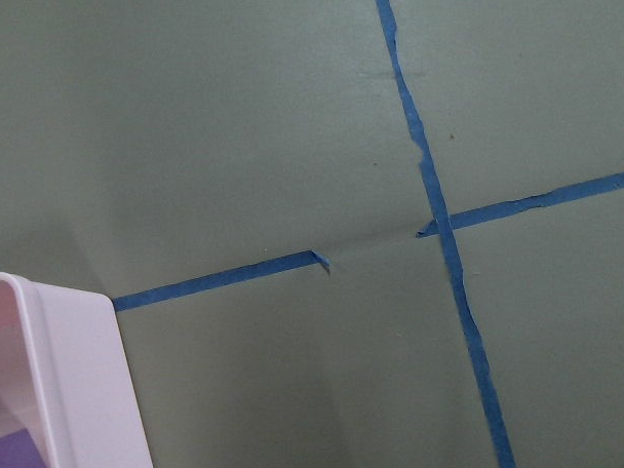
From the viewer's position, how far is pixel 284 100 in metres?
0.348

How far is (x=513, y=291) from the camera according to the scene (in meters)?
0.312

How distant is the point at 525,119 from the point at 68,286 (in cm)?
34.8

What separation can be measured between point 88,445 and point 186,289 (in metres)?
0.117

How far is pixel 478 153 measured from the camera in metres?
0.326

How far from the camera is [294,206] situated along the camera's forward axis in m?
0.338

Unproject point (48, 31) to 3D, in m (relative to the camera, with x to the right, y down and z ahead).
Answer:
(-0.212, -0.163, 0.380)

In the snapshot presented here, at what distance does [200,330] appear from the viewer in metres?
0.334

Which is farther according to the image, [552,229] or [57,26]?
[57,26]

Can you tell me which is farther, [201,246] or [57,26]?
[57,26]

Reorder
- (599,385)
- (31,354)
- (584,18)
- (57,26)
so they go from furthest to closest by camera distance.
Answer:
(57,26) → (584,18) → (599,385) → (31,354)

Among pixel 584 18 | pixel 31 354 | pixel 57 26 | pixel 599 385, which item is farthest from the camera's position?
pixel 57 26

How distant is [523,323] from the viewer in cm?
30.9

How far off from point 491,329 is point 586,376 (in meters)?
0.064

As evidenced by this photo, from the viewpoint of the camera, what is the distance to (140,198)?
13.88 inches

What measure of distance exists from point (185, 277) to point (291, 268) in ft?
0.256

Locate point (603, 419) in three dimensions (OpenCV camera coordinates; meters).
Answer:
(0.183, 0.116, 0.297)

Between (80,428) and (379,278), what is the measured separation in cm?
19.9

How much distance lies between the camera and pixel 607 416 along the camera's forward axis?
296mm

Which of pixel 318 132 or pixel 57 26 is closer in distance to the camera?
pixel 318 132

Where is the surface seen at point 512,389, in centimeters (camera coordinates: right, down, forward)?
(12.9, 10.0, 30.5)

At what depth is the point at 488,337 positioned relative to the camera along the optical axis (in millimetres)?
311

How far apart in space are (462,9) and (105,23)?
0.896ft
